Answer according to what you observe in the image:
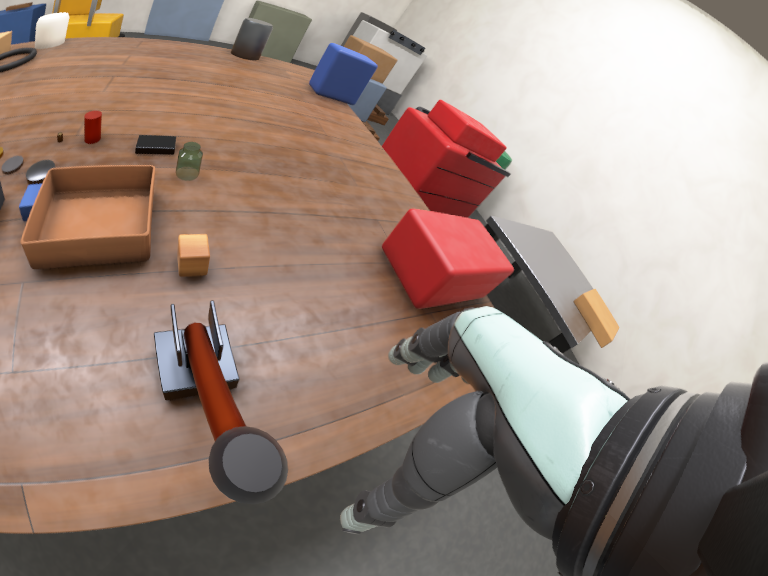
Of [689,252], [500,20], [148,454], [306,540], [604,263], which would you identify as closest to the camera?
[148,454]

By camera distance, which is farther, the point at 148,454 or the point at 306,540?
the point at 306,540

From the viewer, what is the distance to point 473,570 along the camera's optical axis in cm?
100.3

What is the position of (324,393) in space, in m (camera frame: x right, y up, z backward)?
(-0.087, -0.154, -0.429)

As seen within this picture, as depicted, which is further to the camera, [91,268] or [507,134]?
[507,134]

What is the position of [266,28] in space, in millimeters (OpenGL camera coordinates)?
(-550, 1215, -1021)

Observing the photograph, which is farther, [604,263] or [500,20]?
[500,20]

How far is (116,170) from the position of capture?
373 millimetres

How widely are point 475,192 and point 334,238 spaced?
2083 millimetres

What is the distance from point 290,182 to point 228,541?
1.14 m

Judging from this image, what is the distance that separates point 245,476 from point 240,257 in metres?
0.42

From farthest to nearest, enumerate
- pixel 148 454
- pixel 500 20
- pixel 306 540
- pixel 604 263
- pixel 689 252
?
pixel 500 20
pixel 604 263
pixel 689 252
pixel 306 540
pixel 148 454

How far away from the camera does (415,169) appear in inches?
81.13

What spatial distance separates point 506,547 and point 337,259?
67.17 inches

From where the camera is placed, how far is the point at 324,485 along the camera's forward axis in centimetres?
101.6

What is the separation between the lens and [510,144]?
10.539 feet

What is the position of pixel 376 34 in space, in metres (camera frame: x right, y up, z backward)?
(-0.098, 3.314, -3.113)

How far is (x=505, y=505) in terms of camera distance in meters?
1.33

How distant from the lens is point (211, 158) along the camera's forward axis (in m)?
0.59

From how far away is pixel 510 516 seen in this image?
129.5 centimetres

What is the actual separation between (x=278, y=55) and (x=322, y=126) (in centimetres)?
439.0

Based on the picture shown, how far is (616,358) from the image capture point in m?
2.48

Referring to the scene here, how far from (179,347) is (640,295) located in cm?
335.8
